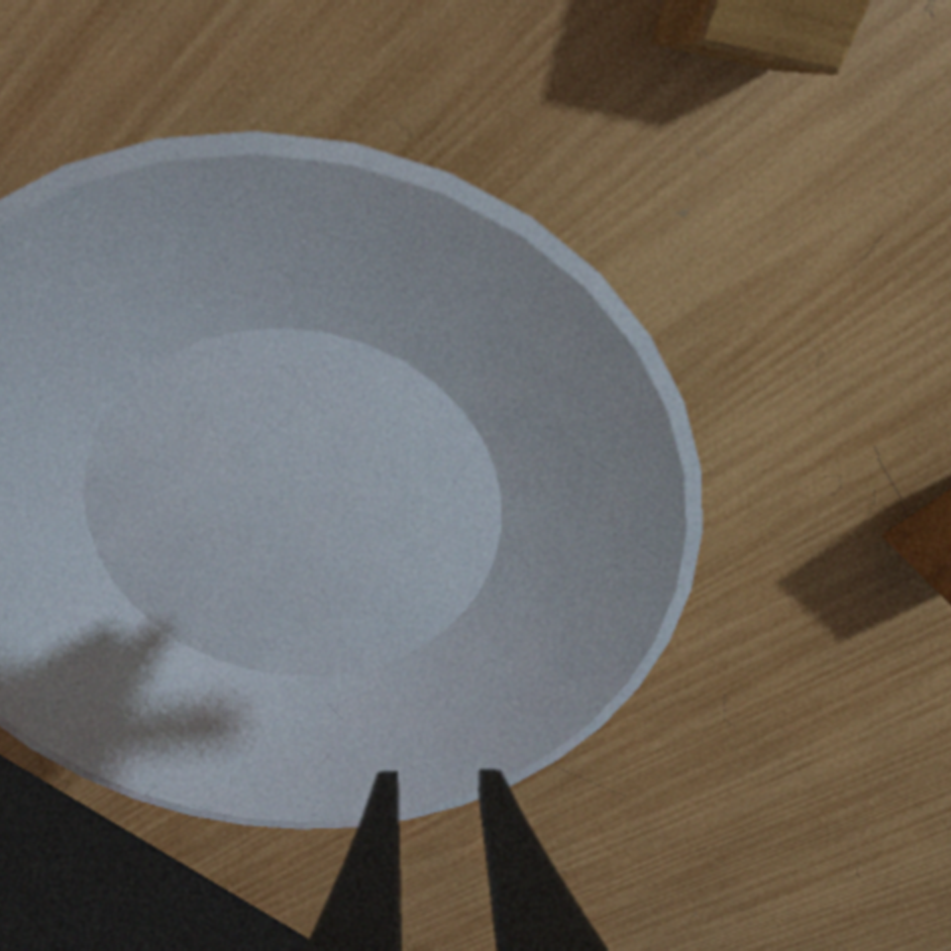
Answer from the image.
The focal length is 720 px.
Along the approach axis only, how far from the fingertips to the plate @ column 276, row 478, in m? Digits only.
0.074
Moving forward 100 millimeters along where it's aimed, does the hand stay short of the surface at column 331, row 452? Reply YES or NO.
NO
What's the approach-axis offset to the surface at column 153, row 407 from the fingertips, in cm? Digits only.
7.4
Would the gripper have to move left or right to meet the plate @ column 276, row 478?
left
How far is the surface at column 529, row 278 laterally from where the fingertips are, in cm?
right: 1.7
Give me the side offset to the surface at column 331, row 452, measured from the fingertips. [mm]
left: 18
